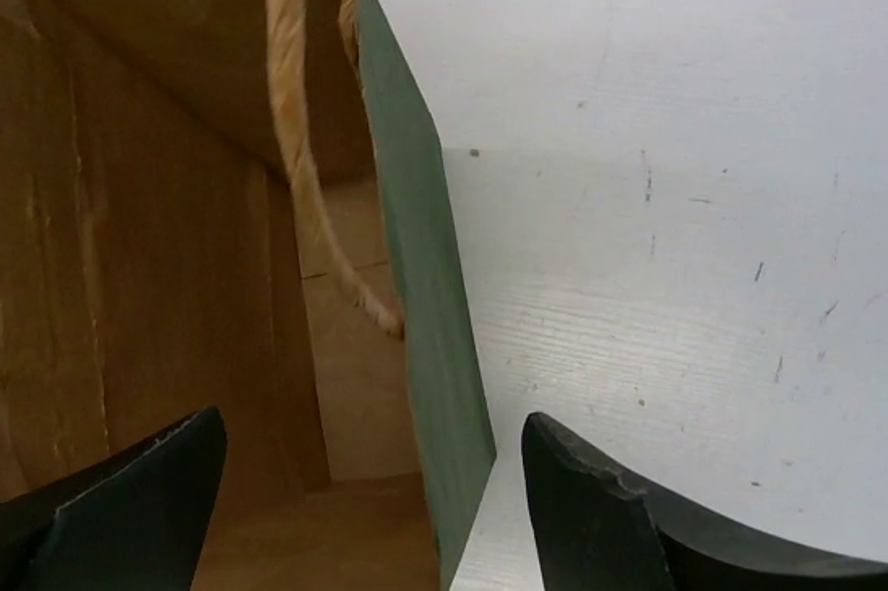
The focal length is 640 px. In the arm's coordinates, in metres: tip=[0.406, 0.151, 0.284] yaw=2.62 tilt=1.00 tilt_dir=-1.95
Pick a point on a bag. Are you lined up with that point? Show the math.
Bag: at (150, 284)
Going straight down, the gripper lands at: (478, 420)
Error right in the image ≈ -0.117 m
Error up in the image ≈ 0.055 m
Image right, in the arm's axes = (cos(yaw), sin(yaw)) = (cos(2.62), sin(2.62)) = (-0.867, 0.498)
Image up, in the arm's axes = (-sin(yaw), cos(yaw)) = (-0.498, -0.867)
Move = error right * image right + error up * image up = -0.117 * (-0.867, 0.498) + 0.055 * (-0.498, -0.867) = (0.074, -0.106) m
New position = tip + move = (0.406, 0.151) + (0.074, -0.106) = (0.480, 0.045) m
Length of the move = sqrt(0.074^2 + (-0.106)^2) = 0.129 m
Lined up (within 0.02 m)? 0.129 >= 0.02, so no
